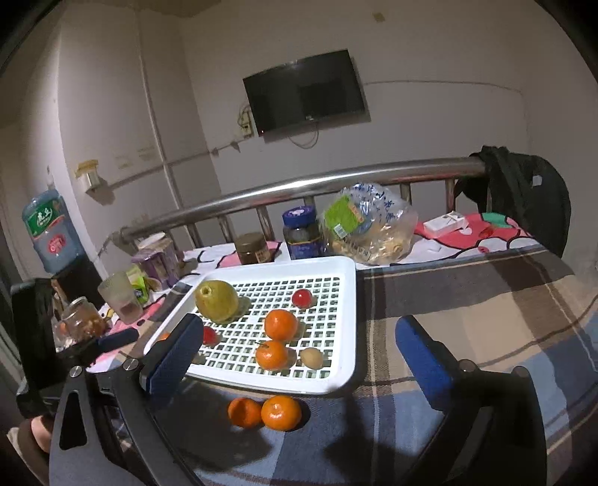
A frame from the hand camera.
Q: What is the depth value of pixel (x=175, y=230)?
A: Roughly 132.4 cm
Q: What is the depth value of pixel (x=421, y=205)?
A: Roughly 147.0 cm
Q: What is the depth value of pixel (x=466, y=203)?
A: Roughly 134.5 cm
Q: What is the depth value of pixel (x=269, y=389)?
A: Roughly 20.5 cm
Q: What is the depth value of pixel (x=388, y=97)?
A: Roughly 119.4 cm
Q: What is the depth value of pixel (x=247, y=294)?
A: Roughly 41.3 cm
